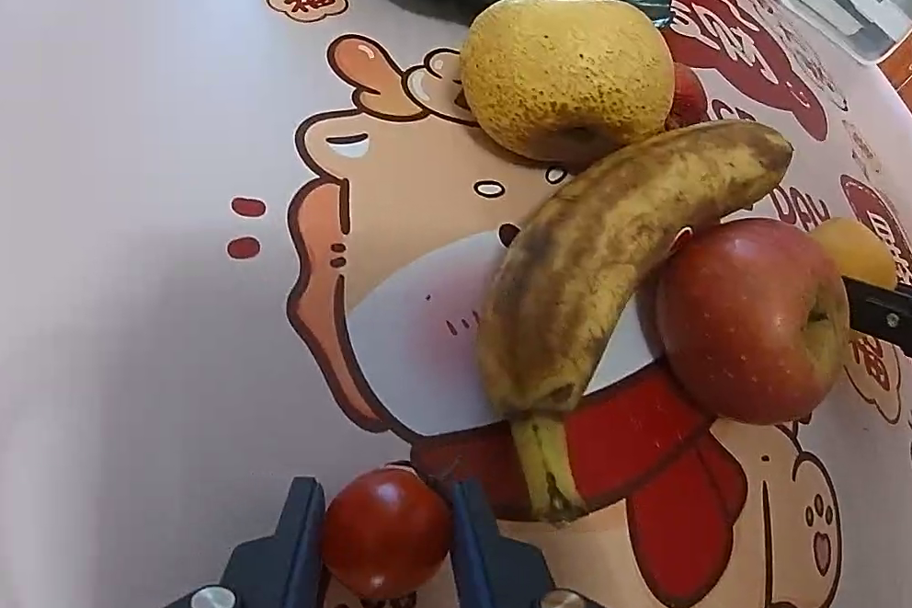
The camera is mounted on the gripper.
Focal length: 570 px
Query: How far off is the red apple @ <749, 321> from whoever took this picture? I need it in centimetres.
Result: Looks like 12.7 centimetres.
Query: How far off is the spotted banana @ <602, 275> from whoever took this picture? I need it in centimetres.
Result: Looks like 13.5 centimetres.
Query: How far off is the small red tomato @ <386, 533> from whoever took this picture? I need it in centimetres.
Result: Looks like 10.4 centimetres.
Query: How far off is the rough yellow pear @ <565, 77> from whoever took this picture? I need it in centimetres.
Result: Looks like 14.3 centimetres.
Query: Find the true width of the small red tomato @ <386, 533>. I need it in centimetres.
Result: Approximately 2.7 centimetres.
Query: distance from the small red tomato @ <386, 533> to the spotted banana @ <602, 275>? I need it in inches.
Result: Just about 3.3 inches.
